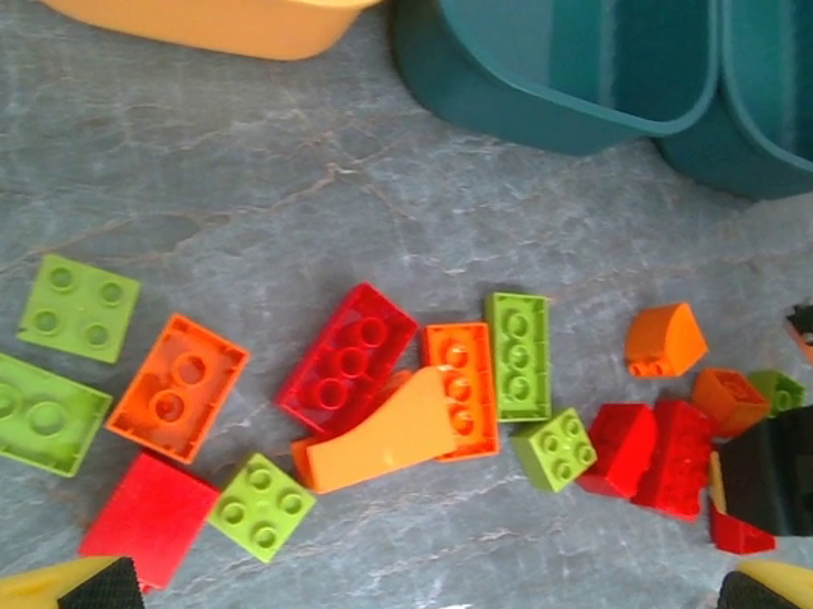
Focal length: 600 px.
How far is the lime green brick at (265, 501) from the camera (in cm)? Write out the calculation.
Actual size ≈ 3.1 cm
Edge pixels: (236, 540), (286, 474)
Size in the image = sqrt((286 - 236)^2 + (540 - 474)^2) = 83 px
Depth = focal length * actual size / size in the image = 600 * 3.1 / 83 = 22.4 cm
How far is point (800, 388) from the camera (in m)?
0.380
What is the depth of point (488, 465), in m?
0.303
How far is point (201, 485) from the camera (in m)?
0.213
